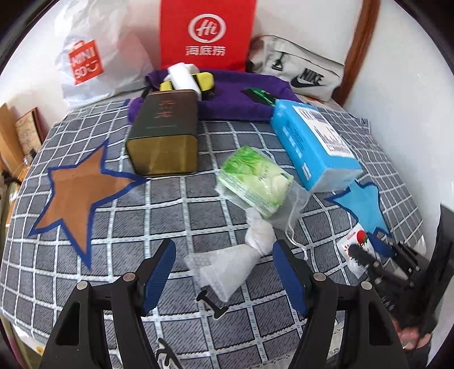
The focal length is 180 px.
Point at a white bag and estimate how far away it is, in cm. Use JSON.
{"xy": [314, 76], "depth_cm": 38.1}
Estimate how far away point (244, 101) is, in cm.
33.0
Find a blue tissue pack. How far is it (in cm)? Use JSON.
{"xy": [327, 165], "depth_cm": 17.5}
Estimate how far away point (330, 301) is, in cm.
5.5
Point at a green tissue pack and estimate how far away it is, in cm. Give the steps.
Location: (248, 173)
Opposite edges: (227, 159), (284, 200)
Apparent size = sqrt((284 - 227)^2 + (200 - 159)^2) = 70 px
True size ≈ 7.4 cm
Depth = focal length * true size / apparent size = 180 * 7.4 / 70 = 19.0 cm
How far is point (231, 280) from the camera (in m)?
0.139
